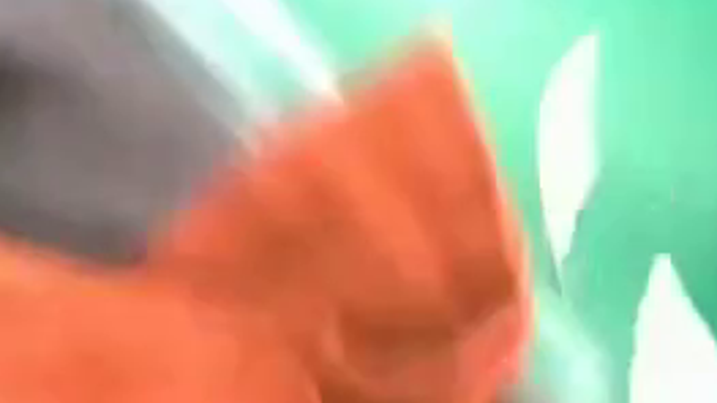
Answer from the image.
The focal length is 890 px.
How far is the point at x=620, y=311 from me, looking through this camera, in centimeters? around 31.1 cm
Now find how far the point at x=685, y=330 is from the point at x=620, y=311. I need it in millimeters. around 25 mm
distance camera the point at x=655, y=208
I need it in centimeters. around 30.8 cm
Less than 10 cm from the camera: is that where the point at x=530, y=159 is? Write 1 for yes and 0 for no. 0
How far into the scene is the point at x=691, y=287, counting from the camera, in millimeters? around 313 mm
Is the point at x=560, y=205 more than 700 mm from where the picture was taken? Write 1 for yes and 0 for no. 0
